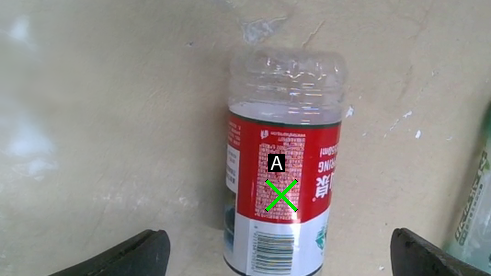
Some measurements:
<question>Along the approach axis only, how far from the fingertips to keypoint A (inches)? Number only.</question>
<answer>1.8</answer>
